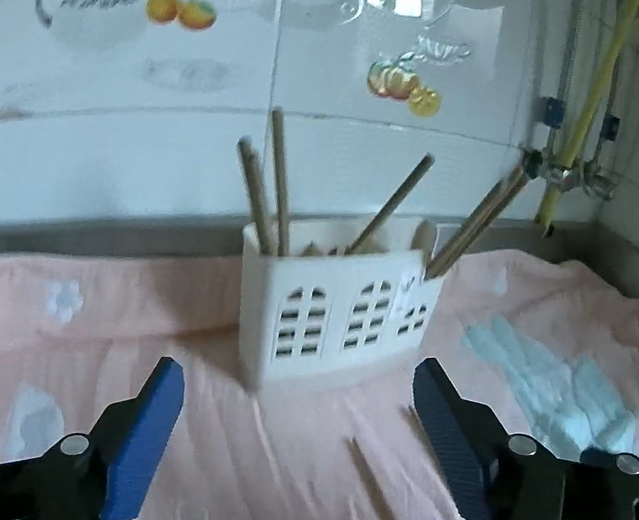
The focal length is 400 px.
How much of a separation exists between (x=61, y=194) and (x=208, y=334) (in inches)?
8.34

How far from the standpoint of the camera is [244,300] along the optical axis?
0.336 metres

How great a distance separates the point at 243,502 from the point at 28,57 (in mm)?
418

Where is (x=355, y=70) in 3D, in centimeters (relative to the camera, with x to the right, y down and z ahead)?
(3.9, -19.4, 37.9)

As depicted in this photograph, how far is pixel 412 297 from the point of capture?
36.2cm

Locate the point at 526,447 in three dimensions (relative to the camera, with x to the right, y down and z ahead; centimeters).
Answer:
(4.4, 3.9, 7.0)

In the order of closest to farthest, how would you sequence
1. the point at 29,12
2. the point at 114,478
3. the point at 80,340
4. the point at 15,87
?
the point at 114,478, the point at 29,12, the point at 15,87, the point at 80,340

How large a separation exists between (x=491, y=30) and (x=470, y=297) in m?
0.358

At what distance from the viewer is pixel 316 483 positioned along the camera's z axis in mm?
272

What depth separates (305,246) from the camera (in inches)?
13.94

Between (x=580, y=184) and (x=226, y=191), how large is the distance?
55.0cm

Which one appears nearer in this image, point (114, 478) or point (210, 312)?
point (114, 478)

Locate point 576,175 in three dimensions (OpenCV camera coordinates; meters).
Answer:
(0.421, -0.137, 0.546)

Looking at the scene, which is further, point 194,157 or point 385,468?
point 194,157

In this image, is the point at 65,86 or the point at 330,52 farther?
the point at 330,52

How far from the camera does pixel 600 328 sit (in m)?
0.505

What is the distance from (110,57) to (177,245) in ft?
0.643

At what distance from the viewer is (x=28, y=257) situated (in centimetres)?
31.0

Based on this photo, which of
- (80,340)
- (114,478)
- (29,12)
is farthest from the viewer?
(80,340)

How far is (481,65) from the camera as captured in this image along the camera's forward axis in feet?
1.379

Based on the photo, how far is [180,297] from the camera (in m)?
0.380

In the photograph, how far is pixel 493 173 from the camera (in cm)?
50.7

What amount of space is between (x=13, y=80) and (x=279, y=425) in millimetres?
400
